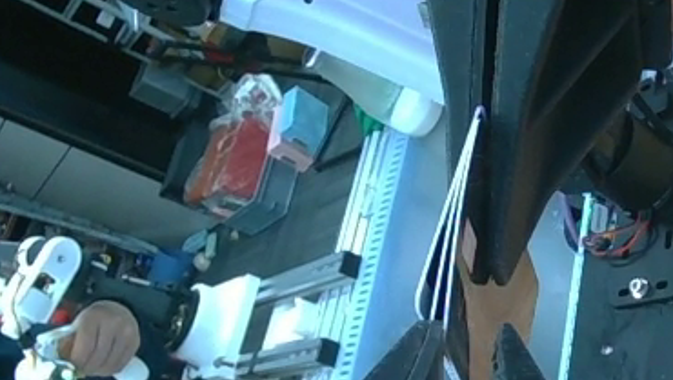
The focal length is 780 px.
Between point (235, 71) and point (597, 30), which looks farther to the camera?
point (235, 71)

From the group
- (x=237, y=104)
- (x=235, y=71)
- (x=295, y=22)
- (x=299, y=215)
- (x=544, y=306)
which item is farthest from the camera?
(x=235, y=71)

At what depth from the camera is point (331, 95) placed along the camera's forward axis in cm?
381.5

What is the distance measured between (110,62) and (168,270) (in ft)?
4.01

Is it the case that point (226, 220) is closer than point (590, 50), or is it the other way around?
point (590, 50)

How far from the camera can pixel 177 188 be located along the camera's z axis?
4.33 meters

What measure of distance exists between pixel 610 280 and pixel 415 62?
0.760 feet

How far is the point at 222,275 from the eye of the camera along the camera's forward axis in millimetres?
4249

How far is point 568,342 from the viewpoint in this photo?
1.902 feet

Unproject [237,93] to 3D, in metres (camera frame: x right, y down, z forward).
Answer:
(-0.460, -0.467, 4.025)

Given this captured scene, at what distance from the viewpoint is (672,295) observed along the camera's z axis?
0.50 metres

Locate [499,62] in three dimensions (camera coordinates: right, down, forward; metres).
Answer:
(0.036, -0.029, 0.173)

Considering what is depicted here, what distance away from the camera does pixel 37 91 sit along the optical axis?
4331 millimetres

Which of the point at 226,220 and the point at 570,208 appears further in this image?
the point at 226,220

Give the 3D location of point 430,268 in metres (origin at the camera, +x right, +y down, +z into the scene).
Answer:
(0.021, 0.017, 0.169)

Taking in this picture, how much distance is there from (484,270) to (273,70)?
3.51 meters

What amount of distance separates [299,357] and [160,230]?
12.656 ft

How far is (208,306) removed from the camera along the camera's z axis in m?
1.17

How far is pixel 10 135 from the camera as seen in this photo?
4.32 m

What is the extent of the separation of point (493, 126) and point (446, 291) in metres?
0.04

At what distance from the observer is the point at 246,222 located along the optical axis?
13.308 ft

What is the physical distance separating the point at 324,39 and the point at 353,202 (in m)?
0.60

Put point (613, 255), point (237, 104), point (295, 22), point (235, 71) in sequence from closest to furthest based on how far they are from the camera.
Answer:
point (295, 22) → point (613, 255) → point (237, 104) → point (235, 71)
